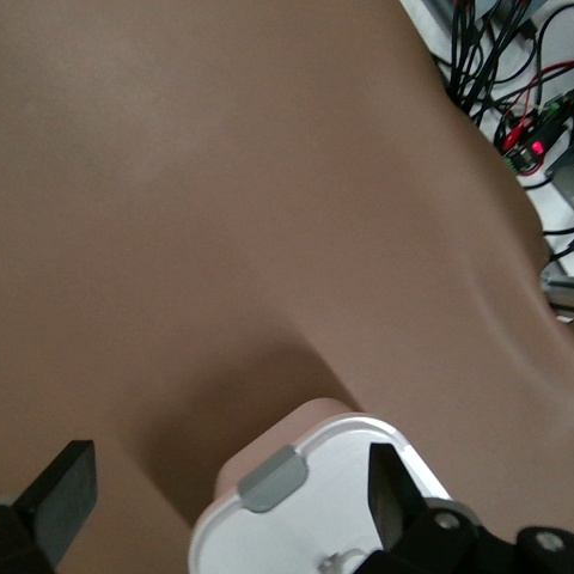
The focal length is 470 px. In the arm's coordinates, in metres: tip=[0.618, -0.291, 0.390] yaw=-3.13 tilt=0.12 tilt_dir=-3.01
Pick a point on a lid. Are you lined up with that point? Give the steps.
Lid: pixel (295, 517)
Spot straight below the gripper: (215, 320)
Gap right in the picture: about 0.068 m
Gap up in the picture: about -0.166 m
Picture right, in the arm's axes = (cos(yaw), sin(yaw)) = (cos(-3.13), sin(-3.13)) = (-1.000, -0.012)
Picture up, in the arm's axes = (-sin(yaw), cos(yaw)) = (0.012, -1.000)
Move = gap right * picture right + gap up * picture up = 0.068 * (-1.000, -0.012) + (-0.166) * (0.012, -1.000) = (-0.070, 0.165) m
Target = tip + move = (0.618, -0.291) + (-0.070, 0.165) = (0.548, -0.126) m
Distance to move = sqrt((-0.070)^2 + 0.165^2) = 0.179 m
Lined up (within 0.02 m)? 0.179 >= 0.02, so no
